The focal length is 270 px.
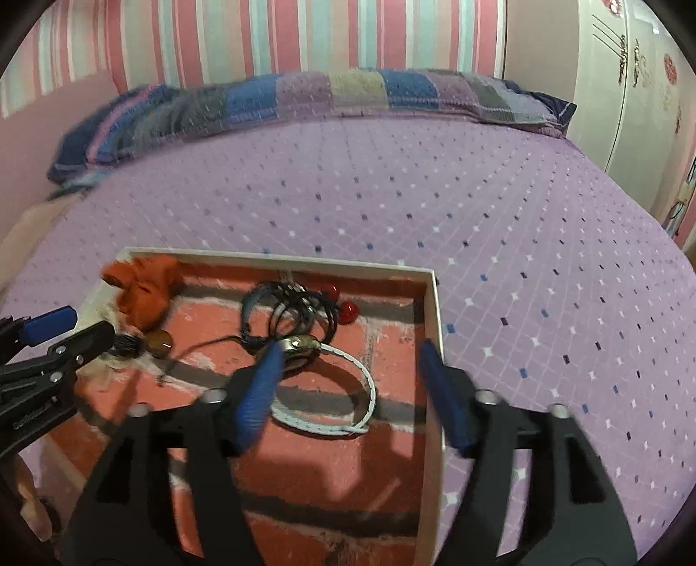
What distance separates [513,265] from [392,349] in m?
0.169

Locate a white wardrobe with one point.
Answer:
(631, 87)

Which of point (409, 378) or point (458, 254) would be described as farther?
point (458, 254)

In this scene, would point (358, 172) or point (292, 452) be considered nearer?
point (292, 452)

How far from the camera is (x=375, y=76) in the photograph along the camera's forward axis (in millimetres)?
652

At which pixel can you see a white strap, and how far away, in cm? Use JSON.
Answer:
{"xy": [344, 392], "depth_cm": 17.0}

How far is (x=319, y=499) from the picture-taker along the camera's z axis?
121mm

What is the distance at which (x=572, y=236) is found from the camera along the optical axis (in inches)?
11.19

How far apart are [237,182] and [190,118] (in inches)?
20.81

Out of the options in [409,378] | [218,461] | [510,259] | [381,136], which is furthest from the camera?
[381,136]

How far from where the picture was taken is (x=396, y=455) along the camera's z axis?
0.139 metres

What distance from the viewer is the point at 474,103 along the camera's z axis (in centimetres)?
67.8

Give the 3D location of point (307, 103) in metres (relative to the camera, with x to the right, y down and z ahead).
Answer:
(-0.117, -0.516, 0.647)

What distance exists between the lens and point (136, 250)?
236 millimetres

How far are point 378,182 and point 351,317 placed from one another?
0.240 meters

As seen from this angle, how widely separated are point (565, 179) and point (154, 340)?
2.504ft

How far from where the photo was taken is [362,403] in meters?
0.165

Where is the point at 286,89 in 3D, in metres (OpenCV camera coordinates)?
(-0.181, -0.569, 0.631)

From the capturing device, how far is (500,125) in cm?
69.3
